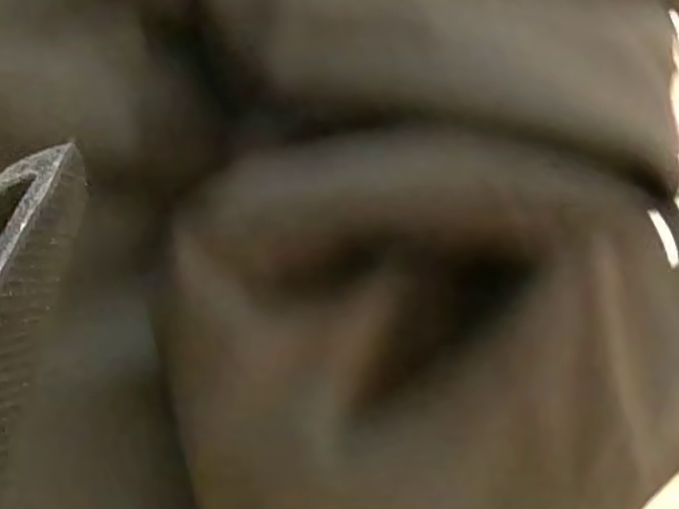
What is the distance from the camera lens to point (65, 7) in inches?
6.86

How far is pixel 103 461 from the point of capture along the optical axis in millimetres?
171

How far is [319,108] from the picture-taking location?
0.183m

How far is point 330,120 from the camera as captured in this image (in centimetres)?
18.4

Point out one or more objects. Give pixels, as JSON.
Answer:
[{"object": "shirt", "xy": [426, 279]}]

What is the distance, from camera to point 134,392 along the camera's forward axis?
17.7cm

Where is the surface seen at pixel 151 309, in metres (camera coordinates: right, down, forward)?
(-0.038, 0.011, 0.181)

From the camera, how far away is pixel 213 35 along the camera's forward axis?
188mm

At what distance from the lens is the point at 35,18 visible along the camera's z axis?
171 mm

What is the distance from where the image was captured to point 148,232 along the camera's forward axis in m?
0.181

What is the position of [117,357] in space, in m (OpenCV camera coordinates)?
(-0.044, 0.020, 0.176)
